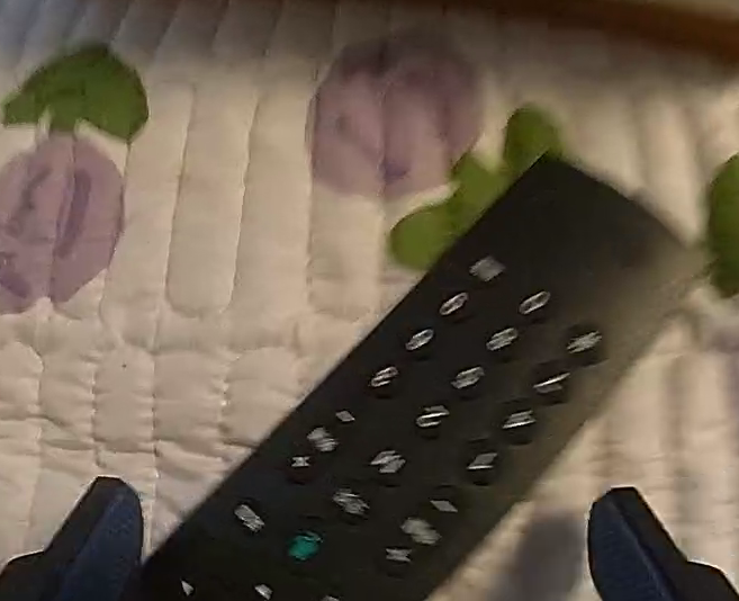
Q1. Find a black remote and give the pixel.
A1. <386, 489>

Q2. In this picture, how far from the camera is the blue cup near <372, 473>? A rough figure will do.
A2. No blue cup in view, so I can't say.

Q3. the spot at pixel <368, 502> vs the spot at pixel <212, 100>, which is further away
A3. the spot at pixel <212, 100>

